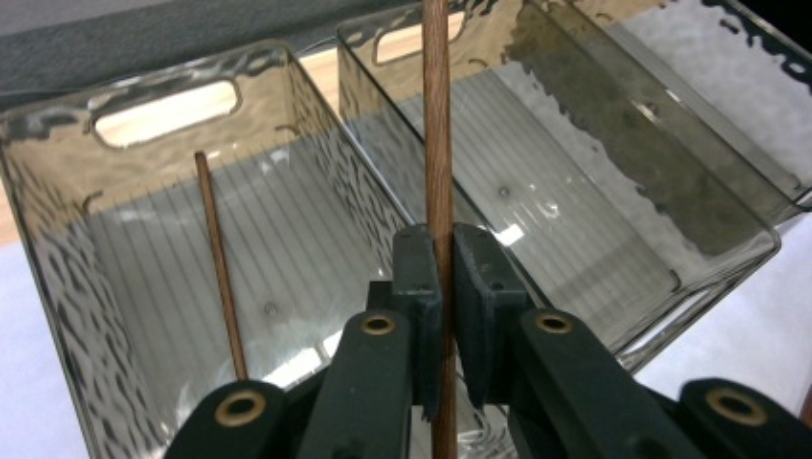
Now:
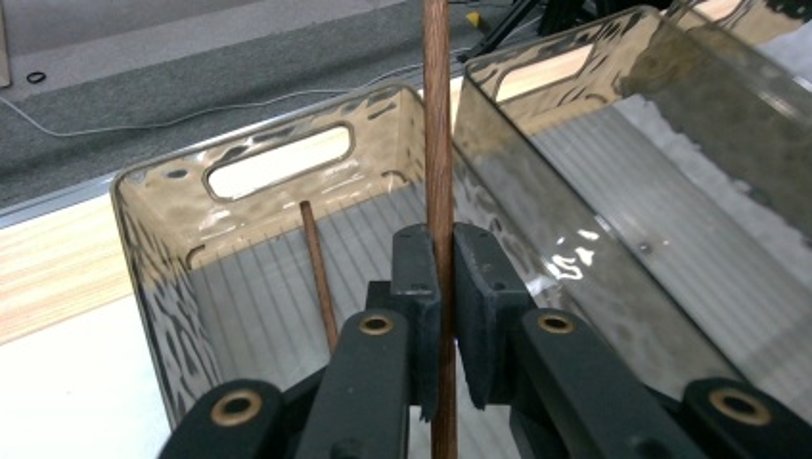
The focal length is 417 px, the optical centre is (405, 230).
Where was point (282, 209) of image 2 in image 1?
[176, 159]
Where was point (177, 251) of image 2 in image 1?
[72, 196]
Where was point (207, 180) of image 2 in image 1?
[94, 127]
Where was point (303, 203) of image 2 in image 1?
[197, 154]
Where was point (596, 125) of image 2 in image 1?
[475, 86]
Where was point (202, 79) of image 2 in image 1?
[122, 40]
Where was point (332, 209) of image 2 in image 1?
[226, 160]
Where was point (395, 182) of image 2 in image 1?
[288, 136]
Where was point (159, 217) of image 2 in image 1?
[49, 162]
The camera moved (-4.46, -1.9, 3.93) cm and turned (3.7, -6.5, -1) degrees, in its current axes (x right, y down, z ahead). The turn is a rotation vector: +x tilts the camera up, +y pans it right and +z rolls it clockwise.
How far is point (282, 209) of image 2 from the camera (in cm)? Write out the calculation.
Match in image 1: (176, 159)
Lens distortion: small
Corrected for the turn = (176, 159) rotated by (-3.7, 6.5, 1) degrees = (237, 186)
Shift in x = 237 - 282 = -45 px
Pixels from centre = 237 - 405 = -168 px
Depth = (focal length * move right - pixels from centre * move ahead) / shift = (417 * (-4.46) - (-168) * 3.93) / (-45) = (-1859.82 - (-660.24)) / (-45) = -1199.58 / (-45) = 26.7 cm
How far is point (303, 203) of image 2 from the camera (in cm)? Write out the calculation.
Match in image 1: (197, 154)
Lens distortion: small
Corrected for the turn = (197, 154) rotated by (-3.7, 6.5, 1) degrees = (256, 181)
Shift in x = 256 - 303 = -47 px
Pixels from centre = 256 - 405 = -149 px
Depth = (focal length * move right - pixels from centre * move ahead) / shift = (417 * (-4.46) - (-149) * 3.93) / (-47) = (-1859.82 - (-585.57)) / (-47) = -1274.25 / (-47) = 27.1 cm
